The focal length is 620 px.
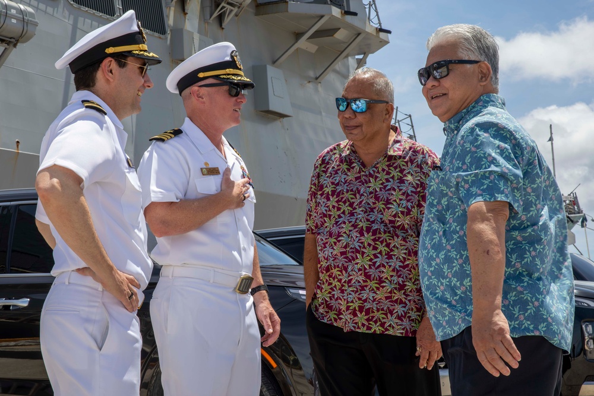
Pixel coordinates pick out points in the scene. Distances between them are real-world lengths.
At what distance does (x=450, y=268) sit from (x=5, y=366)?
277 cm

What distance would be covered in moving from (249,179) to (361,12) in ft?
54.2

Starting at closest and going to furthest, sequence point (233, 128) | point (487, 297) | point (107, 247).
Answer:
point (487, 297)
point (107, 247)
point (233, 128)

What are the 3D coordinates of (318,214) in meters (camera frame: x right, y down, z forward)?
(0.11, 0.08, 3.09)

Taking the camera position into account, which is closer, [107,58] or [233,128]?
[107,58]

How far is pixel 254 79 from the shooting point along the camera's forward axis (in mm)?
15703

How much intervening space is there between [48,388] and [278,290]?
4.77 ft

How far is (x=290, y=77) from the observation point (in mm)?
17016

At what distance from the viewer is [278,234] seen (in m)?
5.51

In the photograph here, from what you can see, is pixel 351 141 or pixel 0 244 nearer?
pixel 351 141

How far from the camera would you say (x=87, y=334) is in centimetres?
213

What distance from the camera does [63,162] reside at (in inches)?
82.9

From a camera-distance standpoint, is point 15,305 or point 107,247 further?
point 15,305

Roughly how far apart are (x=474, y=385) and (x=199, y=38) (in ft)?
43.2

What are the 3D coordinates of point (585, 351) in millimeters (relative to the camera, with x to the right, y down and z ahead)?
(1959, 1041, 4211)

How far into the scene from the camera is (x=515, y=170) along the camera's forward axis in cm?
196

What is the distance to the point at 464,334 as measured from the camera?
78.8 inches

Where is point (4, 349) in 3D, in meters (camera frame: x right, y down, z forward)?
(-1.70, 0.88, 3.60)

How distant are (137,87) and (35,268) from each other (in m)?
1.81

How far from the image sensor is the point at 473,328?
1888mm

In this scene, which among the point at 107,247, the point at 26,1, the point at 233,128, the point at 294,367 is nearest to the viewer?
the point at 107,247

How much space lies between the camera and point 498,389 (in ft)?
6.30

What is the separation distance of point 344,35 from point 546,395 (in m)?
17.1
